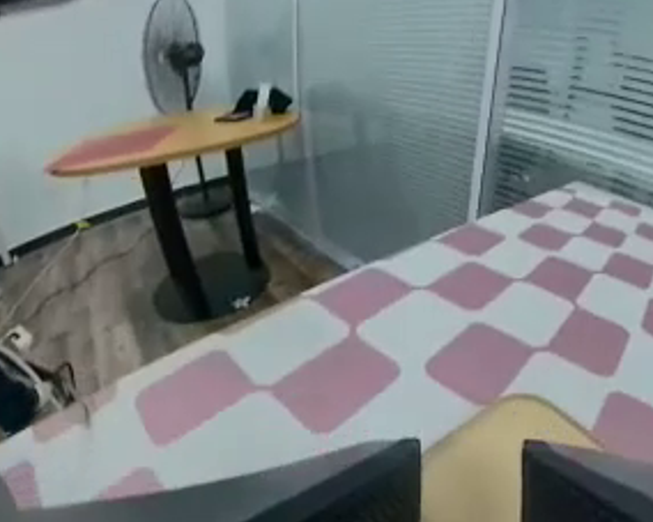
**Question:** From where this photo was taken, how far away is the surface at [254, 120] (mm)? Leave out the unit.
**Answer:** 1377

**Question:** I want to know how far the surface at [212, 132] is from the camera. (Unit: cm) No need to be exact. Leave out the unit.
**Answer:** 123

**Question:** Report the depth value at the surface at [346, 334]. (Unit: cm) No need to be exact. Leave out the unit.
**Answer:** 30

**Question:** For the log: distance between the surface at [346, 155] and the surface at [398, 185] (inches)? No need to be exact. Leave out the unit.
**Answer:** 13

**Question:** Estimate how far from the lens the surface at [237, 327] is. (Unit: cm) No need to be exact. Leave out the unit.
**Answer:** 32

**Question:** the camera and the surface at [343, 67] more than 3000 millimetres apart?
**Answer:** No

